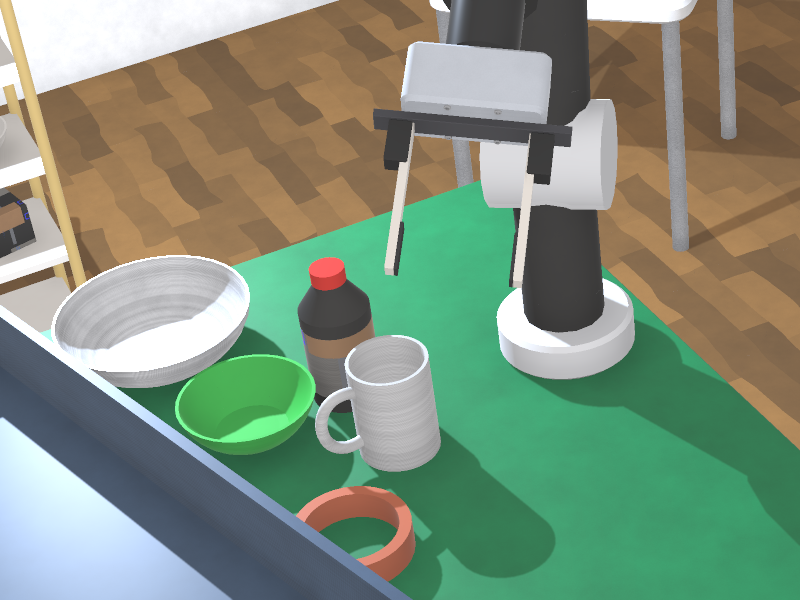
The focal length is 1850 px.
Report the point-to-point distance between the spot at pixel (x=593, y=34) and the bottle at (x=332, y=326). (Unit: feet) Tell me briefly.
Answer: Approximately 7.9 ft.
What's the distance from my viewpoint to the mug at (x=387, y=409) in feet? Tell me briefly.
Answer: 4.8 ft.
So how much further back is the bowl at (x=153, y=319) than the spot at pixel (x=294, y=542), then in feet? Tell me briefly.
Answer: Just about 1.2 ft.
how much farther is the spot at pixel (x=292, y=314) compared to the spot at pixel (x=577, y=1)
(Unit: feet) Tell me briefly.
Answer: by 0.9 ft
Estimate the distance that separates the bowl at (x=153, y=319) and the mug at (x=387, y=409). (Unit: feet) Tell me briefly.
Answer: About 1.1 ft.
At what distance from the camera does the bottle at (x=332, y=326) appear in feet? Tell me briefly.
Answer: Roughly 5.0 ft.
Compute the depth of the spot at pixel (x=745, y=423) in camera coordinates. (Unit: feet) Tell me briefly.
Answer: The depth is 4.9 ft.
